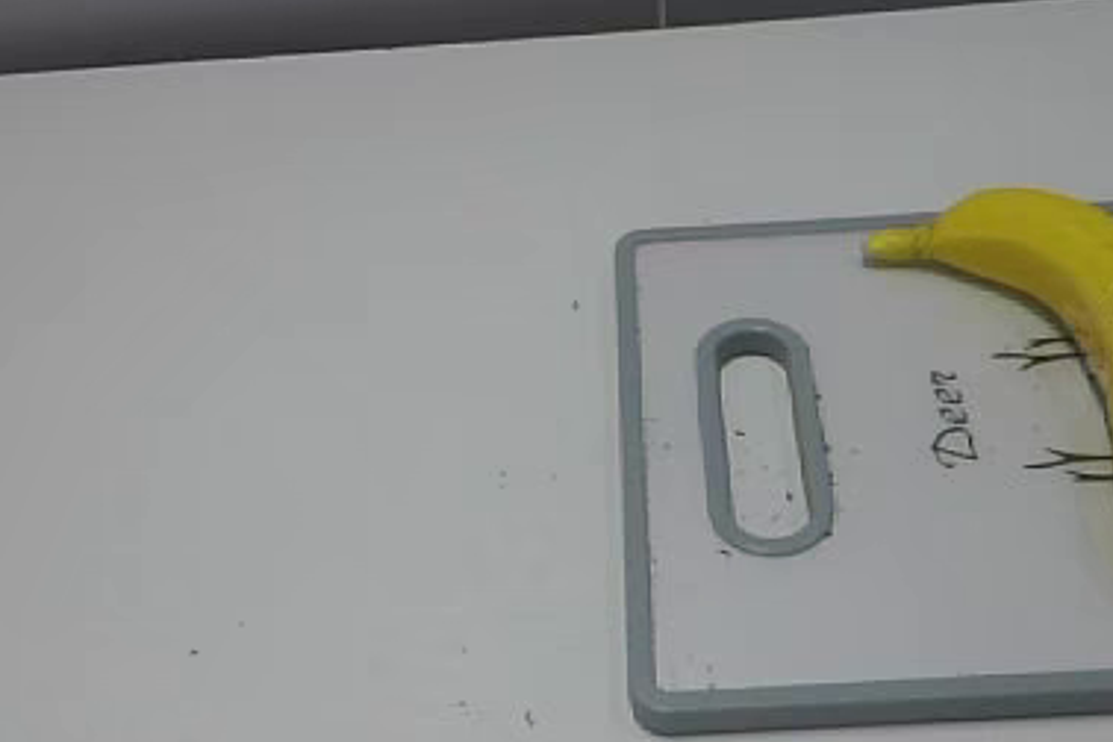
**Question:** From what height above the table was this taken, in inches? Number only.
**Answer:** 13.6

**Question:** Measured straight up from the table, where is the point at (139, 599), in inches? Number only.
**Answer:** 0.0

